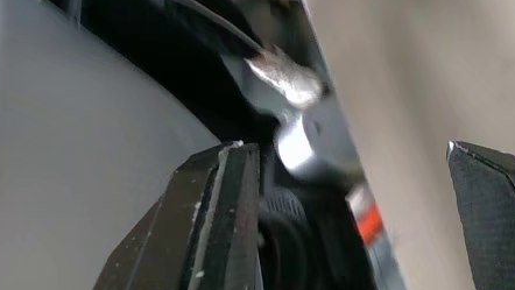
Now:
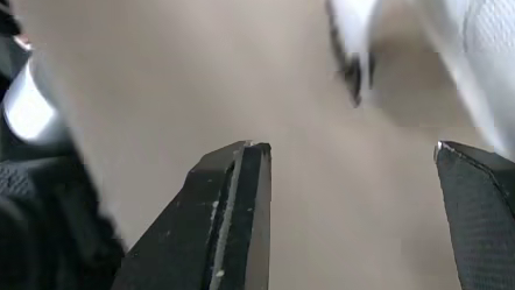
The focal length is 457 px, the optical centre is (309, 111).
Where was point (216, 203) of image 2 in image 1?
on the gripper
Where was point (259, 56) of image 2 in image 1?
out of view
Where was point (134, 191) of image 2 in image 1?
[418, 254]
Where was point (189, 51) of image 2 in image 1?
hidden
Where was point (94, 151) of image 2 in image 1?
[390, 217]
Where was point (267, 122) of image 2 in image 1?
out of view
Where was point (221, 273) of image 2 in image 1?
on the gripper
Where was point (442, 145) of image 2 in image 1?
on the gripper
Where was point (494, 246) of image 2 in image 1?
on the gripper
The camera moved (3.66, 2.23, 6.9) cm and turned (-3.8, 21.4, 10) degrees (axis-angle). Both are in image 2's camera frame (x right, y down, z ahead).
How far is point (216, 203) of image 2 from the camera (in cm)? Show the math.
Same point in image 1: it moves with the camera, so can't triangulate
Depth by eye ~ 7.0 cm
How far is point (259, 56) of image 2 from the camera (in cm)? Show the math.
Same point in image 1: out of view, so can't triangulate
Depth by eye ~ 14.4 cm
